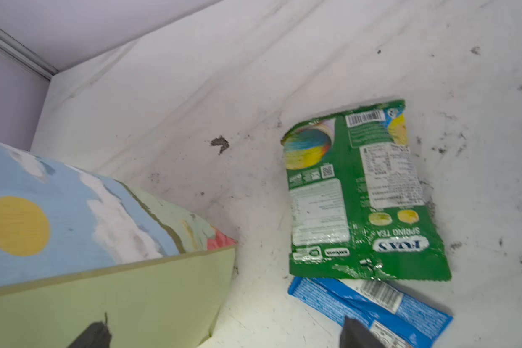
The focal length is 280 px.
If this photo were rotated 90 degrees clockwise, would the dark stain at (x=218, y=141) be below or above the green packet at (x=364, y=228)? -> above
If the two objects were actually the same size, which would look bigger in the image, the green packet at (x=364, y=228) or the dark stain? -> the green packet
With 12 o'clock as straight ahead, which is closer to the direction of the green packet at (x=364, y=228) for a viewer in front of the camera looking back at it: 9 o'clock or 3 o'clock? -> 9 o'clock
